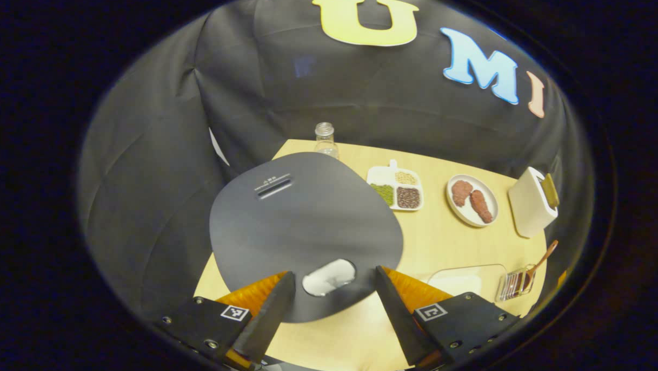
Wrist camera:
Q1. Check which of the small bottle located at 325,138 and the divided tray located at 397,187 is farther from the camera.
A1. the divided tray

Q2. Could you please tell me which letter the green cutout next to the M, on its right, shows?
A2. It's an I, but it's pink or peach, not green.

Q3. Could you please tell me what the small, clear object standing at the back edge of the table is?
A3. It looks like a small glass bottle or jar.

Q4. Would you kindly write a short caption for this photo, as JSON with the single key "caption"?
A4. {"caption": "A gripper reaches over a wooden table set with food, in front of a dark curtain with colourful letters"}

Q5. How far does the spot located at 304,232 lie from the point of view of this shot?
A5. 17.8 centimeters

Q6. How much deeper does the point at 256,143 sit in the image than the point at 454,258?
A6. 45.5 centimeters

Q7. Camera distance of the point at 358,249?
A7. 16.1 centimeters

